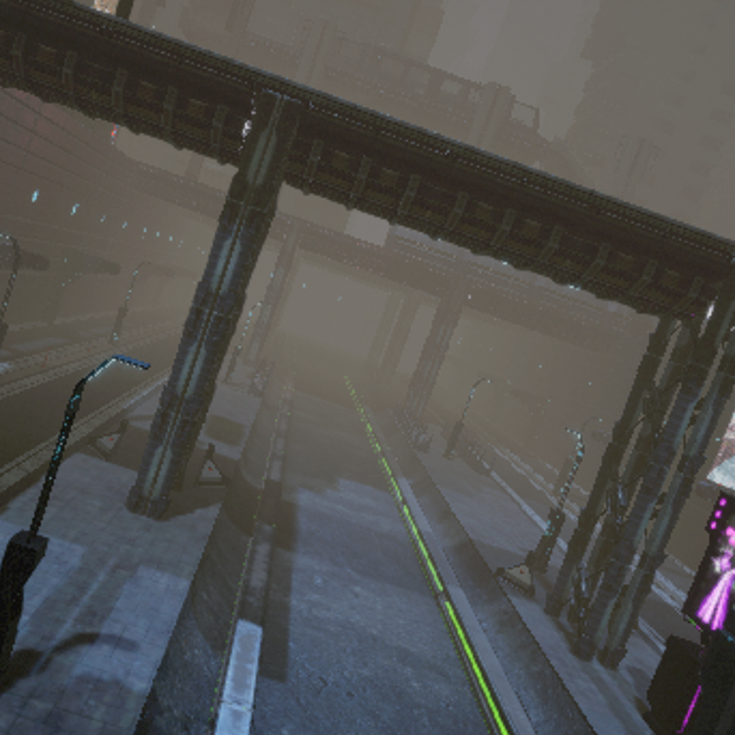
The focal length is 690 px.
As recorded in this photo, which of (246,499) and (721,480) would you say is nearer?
(246,499)

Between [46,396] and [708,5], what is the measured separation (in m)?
82.8

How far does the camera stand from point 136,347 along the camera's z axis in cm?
4444

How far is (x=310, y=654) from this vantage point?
17262 millimetres

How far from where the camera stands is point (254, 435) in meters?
34.7

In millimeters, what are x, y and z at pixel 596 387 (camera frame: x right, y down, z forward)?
(18005, 1551, 56530)

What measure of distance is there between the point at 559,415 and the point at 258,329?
89.8 feet

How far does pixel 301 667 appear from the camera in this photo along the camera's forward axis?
1655 centimetres

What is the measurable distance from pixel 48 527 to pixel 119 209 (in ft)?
128

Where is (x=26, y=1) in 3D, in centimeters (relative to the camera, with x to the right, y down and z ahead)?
(-888, -953, 1706)

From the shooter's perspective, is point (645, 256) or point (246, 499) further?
point (246, 499)

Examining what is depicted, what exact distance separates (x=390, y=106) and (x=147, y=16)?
23310mm

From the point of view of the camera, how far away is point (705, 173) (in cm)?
8087

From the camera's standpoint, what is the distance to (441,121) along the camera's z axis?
65.2 metres

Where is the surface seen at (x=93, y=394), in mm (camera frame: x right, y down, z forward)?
(-12082, 1148, 29289)

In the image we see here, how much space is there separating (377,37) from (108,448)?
62.4 metres

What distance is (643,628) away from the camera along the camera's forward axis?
25485 millimetres

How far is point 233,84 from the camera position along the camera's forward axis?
673 inches

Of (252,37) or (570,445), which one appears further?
(252,37)

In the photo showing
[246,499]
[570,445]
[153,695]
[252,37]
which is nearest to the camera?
[153,695]

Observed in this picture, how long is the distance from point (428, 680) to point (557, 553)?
14.8m

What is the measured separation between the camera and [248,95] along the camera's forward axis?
17166 mm

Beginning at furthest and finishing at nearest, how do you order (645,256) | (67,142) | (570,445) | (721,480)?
(570,445) → (721,480) → (67,142) → (645,256)
